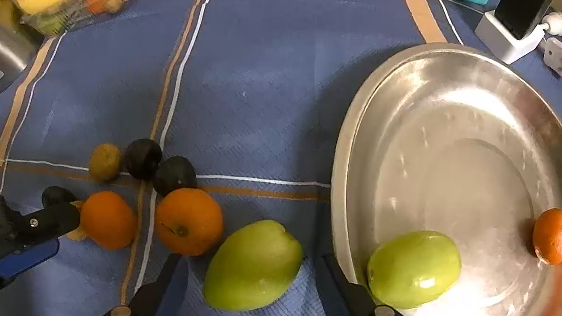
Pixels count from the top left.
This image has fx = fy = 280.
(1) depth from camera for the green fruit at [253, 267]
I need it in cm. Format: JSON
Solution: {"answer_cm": 11.9}
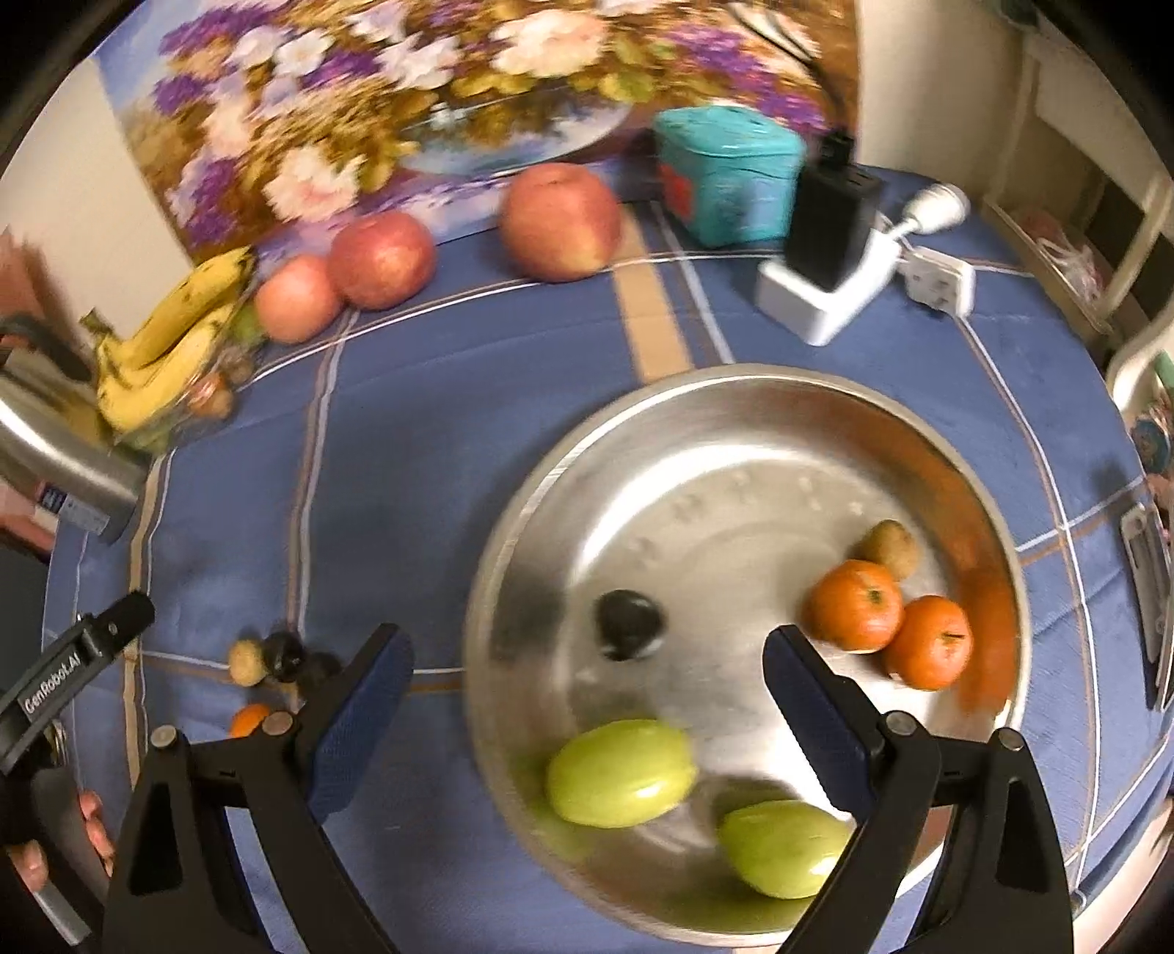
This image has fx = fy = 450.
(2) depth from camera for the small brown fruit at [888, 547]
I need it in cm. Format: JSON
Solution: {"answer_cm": 14.9}
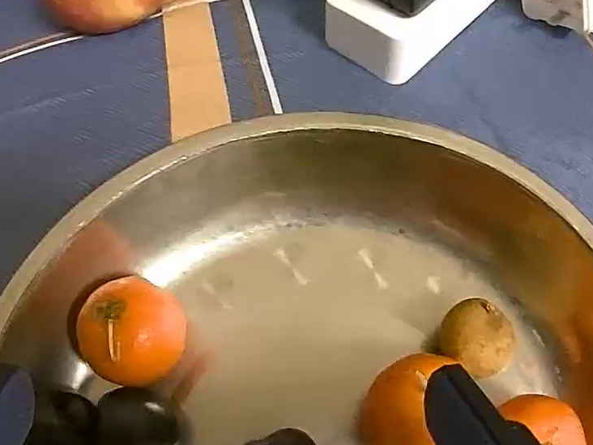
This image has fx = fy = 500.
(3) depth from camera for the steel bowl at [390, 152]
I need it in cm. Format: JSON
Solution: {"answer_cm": 16.5}
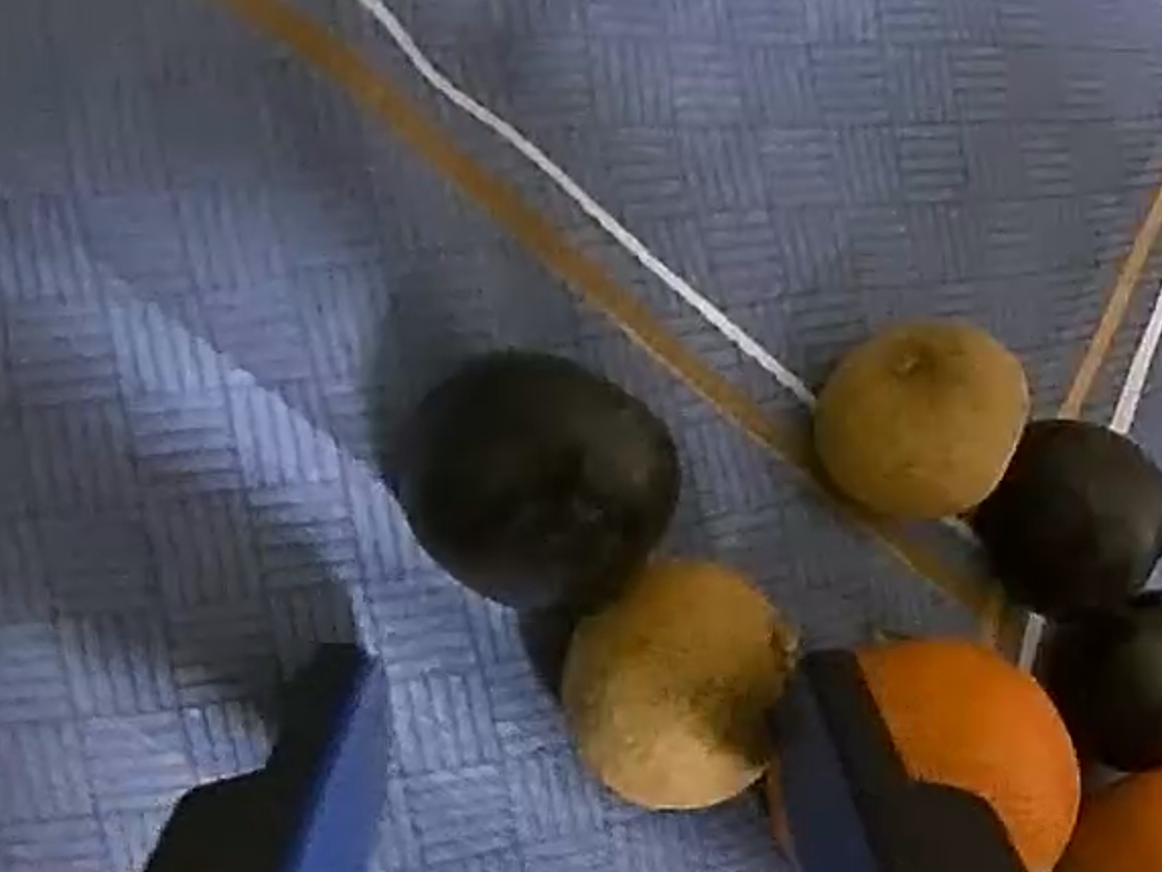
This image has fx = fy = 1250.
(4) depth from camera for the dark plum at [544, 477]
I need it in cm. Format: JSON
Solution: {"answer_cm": 11.7}
